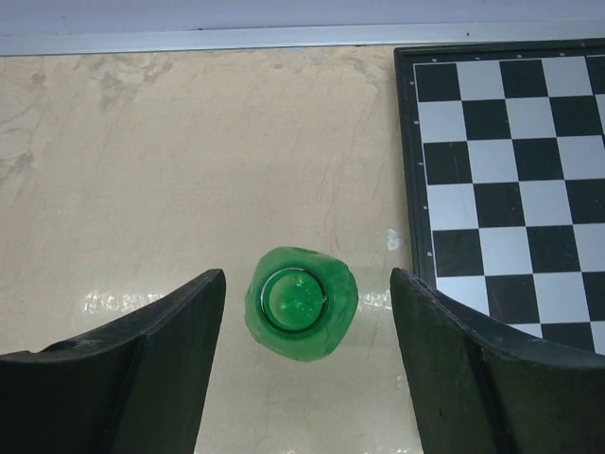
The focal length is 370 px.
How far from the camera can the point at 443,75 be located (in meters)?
0.306

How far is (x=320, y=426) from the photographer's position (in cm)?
27.3

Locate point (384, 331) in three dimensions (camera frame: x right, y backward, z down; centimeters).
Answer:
(5.7, -28.5, 7.6)

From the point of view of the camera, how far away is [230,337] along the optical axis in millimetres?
288

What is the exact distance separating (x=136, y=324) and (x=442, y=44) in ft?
1.149

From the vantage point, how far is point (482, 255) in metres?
0.275

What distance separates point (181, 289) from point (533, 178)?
0.279m

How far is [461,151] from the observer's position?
292 millimetres

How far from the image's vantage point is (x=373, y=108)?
1.060ft

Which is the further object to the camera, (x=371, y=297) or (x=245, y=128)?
(x=245, y=128)

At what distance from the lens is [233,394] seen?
279mm

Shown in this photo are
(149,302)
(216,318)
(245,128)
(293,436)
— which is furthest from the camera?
(245,128)

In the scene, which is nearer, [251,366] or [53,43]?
[251,366]

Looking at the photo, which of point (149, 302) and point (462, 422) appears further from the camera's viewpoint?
point (149, 302)

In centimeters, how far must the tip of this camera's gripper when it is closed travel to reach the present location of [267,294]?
1.7

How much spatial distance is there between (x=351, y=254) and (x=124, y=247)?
18.6cm

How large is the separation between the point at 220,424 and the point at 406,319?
0.212m

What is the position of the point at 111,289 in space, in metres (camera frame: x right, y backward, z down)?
(-0.160, -0.297, 0.046)

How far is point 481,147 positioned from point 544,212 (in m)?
0.069

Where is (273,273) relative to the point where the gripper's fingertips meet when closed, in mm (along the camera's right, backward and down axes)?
(-13, 5, -2)

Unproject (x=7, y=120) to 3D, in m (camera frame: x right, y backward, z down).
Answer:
(-0.273, -0.331, -0.101)

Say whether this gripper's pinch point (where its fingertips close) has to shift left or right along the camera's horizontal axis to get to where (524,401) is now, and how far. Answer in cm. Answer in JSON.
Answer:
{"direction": "right", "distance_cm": 3.6}

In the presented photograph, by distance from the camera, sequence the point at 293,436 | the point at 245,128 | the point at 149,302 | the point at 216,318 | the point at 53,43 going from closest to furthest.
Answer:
the point at 216,318
the point at 293,436
the point at 149,302
the point at 245,128
the point at 53,43

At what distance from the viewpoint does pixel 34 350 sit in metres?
0.289

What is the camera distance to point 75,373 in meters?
0.054

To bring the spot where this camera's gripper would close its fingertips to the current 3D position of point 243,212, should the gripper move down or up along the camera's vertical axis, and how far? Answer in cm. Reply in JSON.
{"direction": "up", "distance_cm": 3.5}
